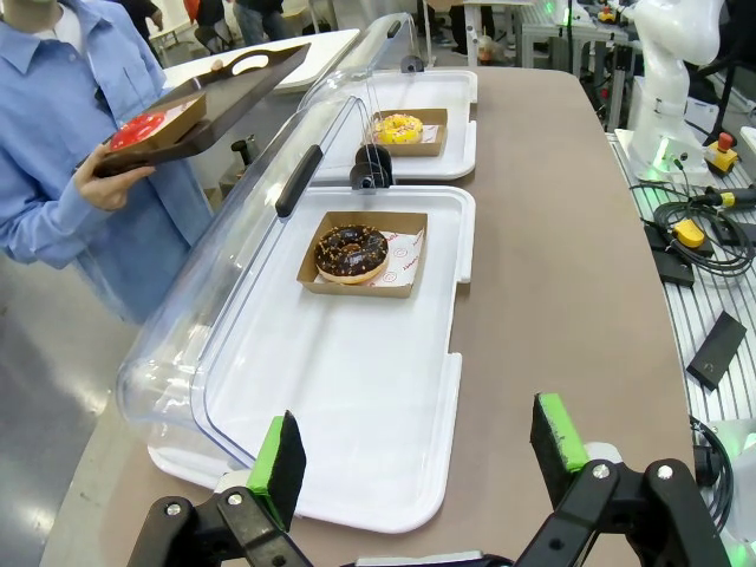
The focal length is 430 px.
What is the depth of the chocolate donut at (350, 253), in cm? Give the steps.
Physical size ≈ 8.8 cm
Opposite edges: (315, 255), (386, 255)
Size in the image = 386 − 315 = 71 px
Distance = focal length × physical size / size in the image = 430 × 8.8 / 71 = 53.3 cm
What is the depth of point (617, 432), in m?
0.353
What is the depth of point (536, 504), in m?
0.325
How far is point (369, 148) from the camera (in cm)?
59.5
